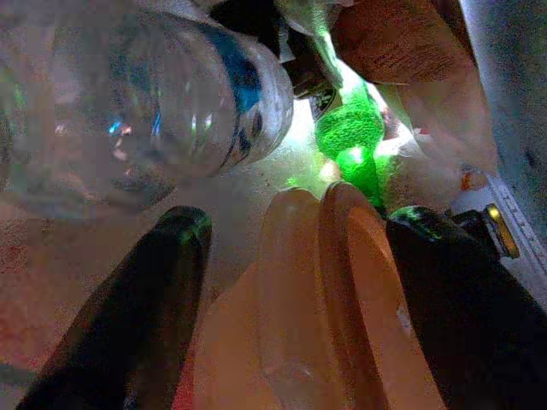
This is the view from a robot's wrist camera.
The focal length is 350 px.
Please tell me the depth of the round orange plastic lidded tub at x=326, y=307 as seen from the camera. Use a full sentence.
The camera sees the round orange plastic lidded tub at x=326, y=307 at a depth of 3.6 inches.
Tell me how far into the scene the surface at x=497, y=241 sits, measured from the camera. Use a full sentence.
From the viewpoint of this photo, the surface at x=497, y=241 is 15.2 inches away.
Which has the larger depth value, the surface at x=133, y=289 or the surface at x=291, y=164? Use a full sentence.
Of the pair the surface at x=133, y=289 and the surface at x=291, y=164, the one farther out is the surface at x=291, y=164.
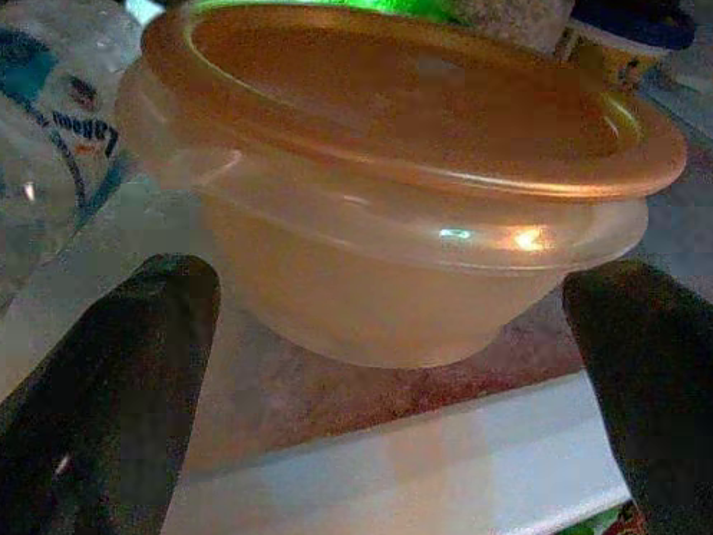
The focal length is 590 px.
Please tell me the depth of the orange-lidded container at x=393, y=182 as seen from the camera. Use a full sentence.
The camera sees the orange-lidded container at x=393, y=182 at a depth of 3.8 inches.
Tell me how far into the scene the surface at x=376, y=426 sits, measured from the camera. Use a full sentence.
From the viewpoint of this photo, the surface at x=376, y=426 is 5.7 inches away.
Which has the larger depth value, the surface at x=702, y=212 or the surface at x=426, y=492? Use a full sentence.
Of the pair the surface at x=702, y=212 and the surface at x=426, y=492, the one farther out is the surface at x=702, y=212.
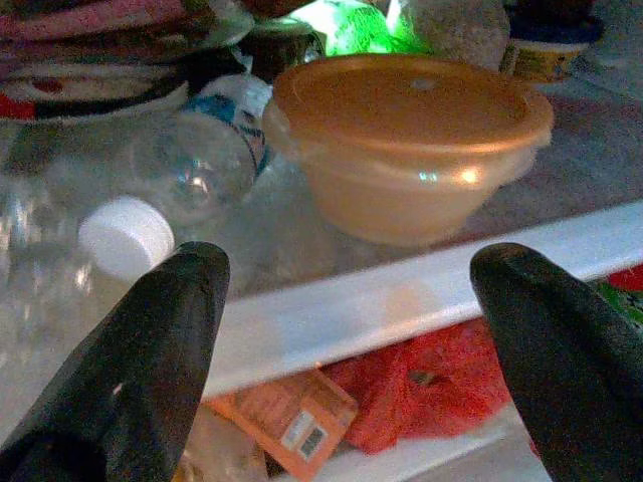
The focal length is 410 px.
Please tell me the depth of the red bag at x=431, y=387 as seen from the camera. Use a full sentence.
The camera sees the red bag at x=431, y=387 at a depth of 12.3 inches.
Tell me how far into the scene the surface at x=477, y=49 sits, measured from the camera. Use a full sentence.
From the viewpoint of this photo, the surface at x=477, y=49 is 13.3 inches away.
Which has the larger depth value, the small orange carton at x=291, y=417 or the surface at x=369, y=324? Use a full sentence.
Of the pair the small orange carton at x=291, y=417 and the surface at x=369, y=324, the one farther out is the small orange carton at x=291, y=417.
